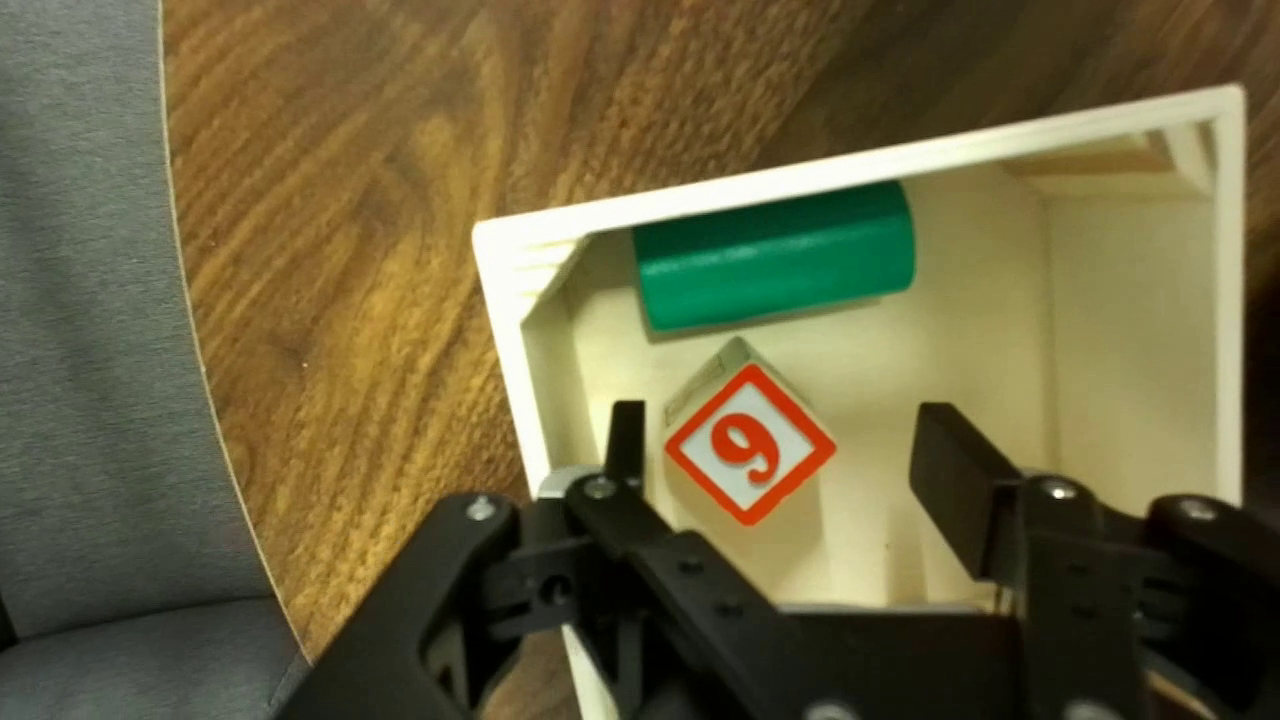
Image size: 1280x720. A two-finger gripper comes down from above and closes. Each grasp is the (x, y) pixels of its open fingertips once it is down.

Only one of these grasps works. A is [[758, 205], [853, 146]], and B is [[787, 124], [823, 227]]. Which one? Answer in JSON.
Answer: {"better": "B", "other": "too_narrow"}

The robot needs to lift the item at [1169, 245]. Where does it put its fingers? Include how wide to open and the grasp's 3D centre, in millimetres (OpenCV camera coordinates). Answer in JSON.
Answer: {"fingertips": [[798, 115], [813, 237]], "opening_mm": 28, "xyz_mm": [38, -44, 173]}

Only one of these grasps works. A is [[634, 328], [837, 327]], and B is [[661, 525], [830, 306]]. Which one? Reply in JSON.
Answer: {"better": "B", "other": "slips"}

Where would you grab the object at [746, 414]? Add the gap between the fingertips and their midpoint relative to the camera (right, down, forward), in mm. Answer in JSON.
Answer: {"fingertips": [[666, 349], [811, 485]], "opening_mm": 54, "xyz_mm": [25, 15, 193]}

